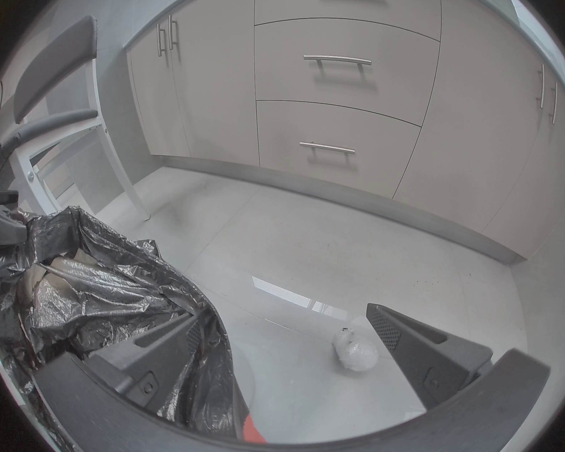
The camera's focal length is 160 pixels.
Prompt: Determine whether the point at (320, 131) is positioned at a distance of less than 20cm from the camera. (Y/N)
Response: N.

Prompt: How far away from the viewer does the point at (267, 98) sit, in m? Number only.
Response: 0.384

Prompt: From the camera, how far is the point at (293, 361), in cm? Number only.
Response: 24.9

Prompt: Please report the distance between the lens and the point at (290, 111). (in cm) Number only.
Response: 38.8

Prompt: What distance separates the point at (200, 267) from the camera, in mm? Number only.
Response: 396

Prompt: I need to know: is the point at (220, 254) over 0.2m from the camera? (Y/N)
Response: Y.

